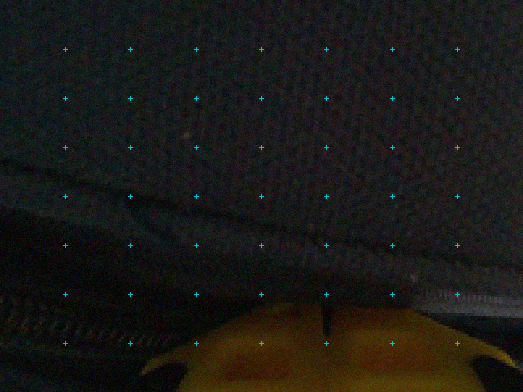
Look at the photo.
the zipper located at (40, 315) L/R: left
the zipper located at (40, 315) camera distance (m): 0.076
